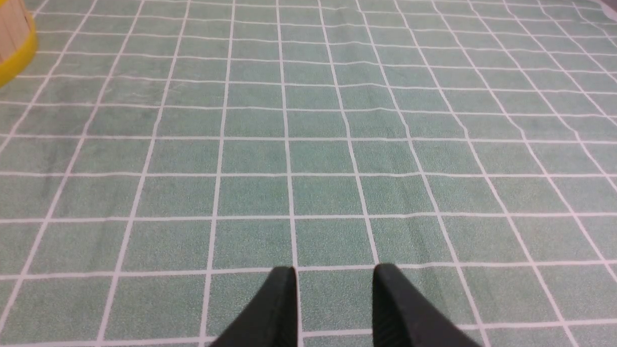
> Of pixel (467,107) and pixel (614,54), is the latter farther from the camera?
yep
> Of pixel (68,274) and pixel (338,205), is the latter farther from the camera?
yep
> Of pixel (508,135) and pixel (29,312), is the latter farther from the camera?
nope
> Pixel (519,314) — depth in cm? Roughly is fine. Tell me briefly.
In camera coordinates, pixel (519,314) has a depth of 25 centimetres.
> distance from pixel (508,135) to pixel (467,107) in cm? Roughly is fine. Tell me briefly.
The straight-line distance between pixel (508,135) and pixel (467,107) is 4 centimetres.
